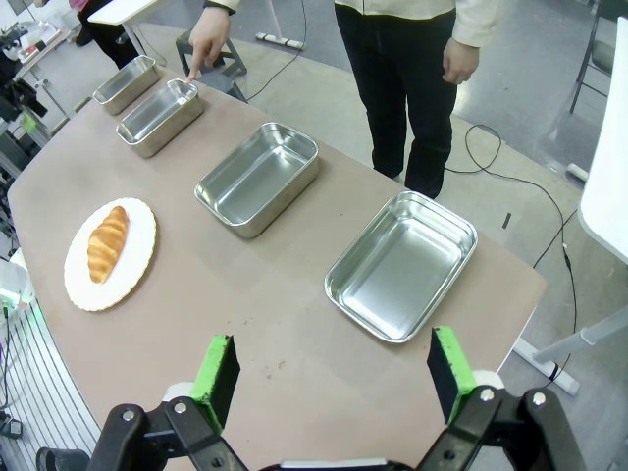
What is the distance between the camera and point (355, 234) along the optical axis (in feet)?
1.658

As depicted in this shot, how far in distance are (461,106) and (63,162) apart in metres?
1.889

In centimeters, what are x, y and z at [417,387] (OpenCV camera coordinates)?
(12.5, 17.5, 39.4)

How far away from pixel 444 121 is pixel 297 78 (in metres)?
1.398

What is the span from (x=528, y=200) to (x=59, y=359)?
6.040 feet

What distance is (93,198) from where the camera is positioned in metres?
0.660

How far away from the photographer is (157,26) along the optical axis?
3116 mm

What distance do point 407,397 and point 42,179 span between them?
0.991 meters

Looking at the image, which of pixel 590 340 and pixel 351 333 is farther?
pixel 590 340

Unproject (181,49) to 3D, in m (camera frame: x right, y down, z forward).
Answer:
(-0.865, -1.250, 1.950)

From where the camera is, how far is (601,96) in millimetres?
1644

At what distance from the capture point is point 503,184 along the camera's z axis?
1497mm

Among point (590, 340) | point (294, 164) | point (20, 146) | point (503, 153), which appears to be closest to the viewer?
point (294, 164)

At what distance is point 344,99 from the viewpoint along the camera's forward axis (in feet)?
6.450

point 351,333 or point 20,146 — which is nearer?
point 351,333

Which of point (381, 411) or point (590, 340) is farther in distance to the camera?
point (590, 340)

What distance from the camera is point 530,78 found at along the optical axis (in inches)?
71.08

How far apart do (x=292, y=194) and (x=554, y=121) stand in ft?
6.148

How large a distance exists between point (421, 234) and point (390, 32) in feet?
1.845

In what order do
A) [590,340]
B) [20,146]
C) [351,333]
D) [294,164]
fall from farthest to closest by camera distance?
1. [20,146]
2. [590,340]
3. [294,164]
4. [351,333]

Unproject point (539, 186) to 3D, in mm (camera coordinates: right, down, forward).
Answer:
(1078, -267, 1453)

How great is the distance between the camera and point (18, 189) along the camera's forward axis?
0.768 meters

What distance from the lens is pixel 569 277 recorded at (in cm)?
122.5
